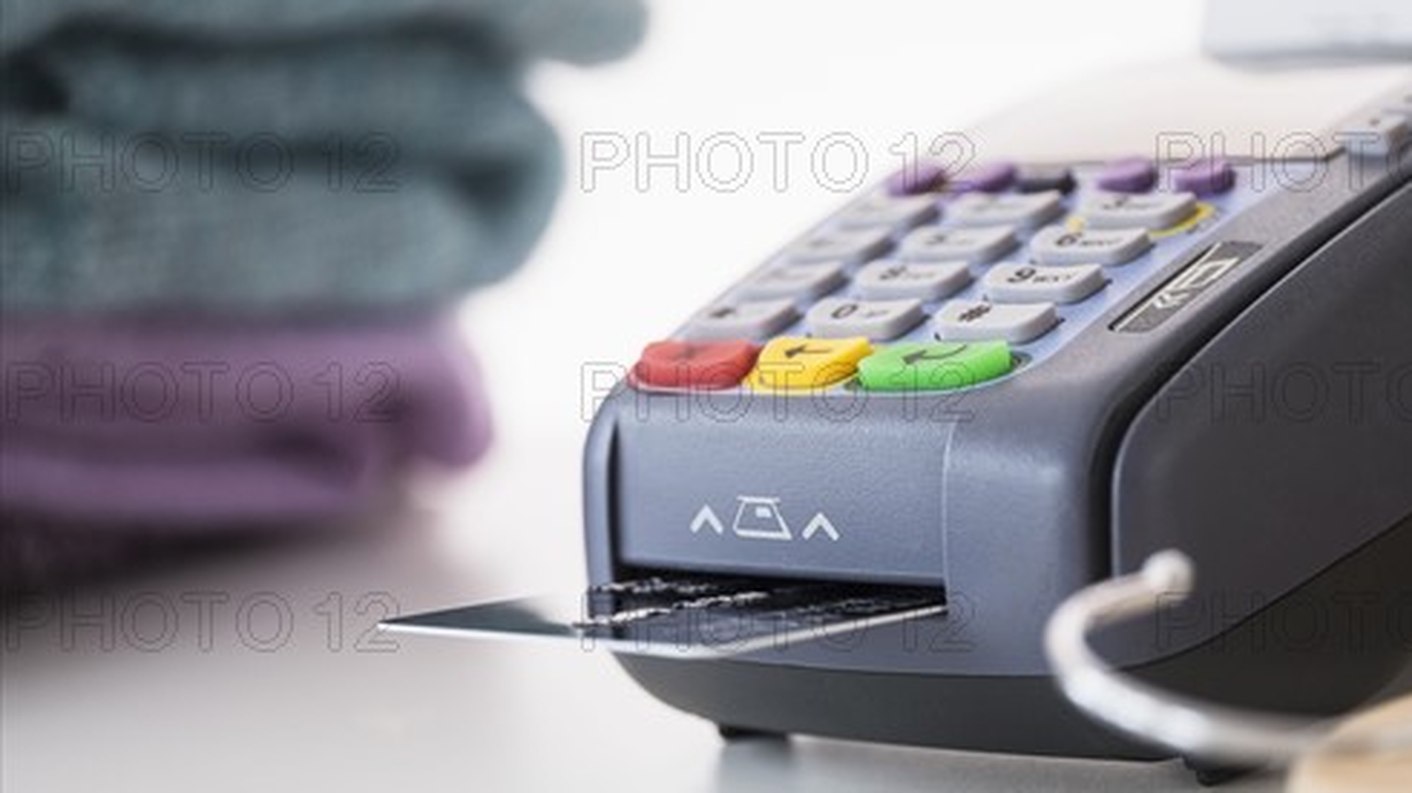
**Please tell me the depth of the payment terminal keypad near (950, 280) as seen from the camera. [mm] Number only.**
506

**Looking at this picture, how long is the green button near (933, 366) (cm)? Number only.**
2

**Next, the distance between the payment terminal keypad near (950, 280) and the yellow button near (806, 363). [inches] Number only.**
1

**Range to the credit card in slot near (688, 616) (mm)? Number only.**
468

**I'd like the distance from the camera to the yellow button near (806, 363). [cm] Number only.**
49

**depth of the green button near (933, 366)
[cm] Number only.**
47

